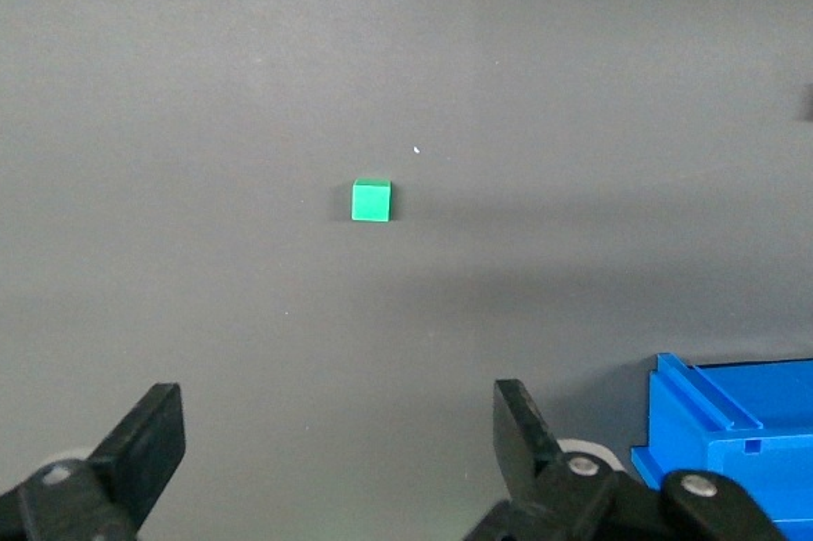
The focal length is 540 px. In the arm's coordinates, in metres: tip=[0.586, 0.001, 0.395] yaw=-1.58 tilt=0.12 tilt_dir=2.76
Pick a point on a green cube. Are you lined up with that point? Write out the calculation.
Green cube: at (370, 201)
Where the gripper would land: (379, 204)
Error right in the picture ~ -0.009 m
Error up in the picture ~ 0.004 m
Picture right, in the arm's axes = (cos(yaw), sin(yaw)) = (cos(-1.58), sin(-1.58)) = (-0.009, -1.000)
Picture up, in the arm's axes = (-sin(yaw), cos(yaw)) = (1.000, -0.009)
Move = error right * picture right + error up * picture up = -0.009 * (-0.009, -1.000) + 0.004 * (1.000, -0.009) = (0.004, 0.009) m
Goal = tip + move = (0.586, 0.001) + (0.004, 0.009) = (0.590, 0.010) m
Distance to move = sqrt(0.004**2 + 0.009**2) = 0.010 m
Lined up (within 0.02 m)? 0.010 < 0.02, so yes
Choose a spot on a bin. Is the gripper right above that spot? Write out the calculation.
Bin: at (730, 432)
Where the gripper would land: (379, 204)
Error right in the picture ~ 0.299 m
Error up in the picture ~ -0.182 m
Picture right, in the arm's axes = (cos(yaw), sin(yaw)) = (cos(-1.58), sin(-1.58)) = (-0.009, -1.000)
Picture up, in the arm's axes = (-sin(yaw), cos(yaw)) = (1.000, -0.009)
Move = error right * picture right + error up * picture up = 0.299 * (-0.009, -1.000) + (-0.182) * (1.000, -0.009) = (-0.185, -0.297) m
Goal = tip + move = (0.586, 0.001) + (-0.185, -0.297) = (0.401, -0.296) m
Distance to move = sqrt((-0.185)**2 + (-0.297)**2) = 0.350 m
Lined up (within 0.02 m)? 0.350 >= 0.02, so no
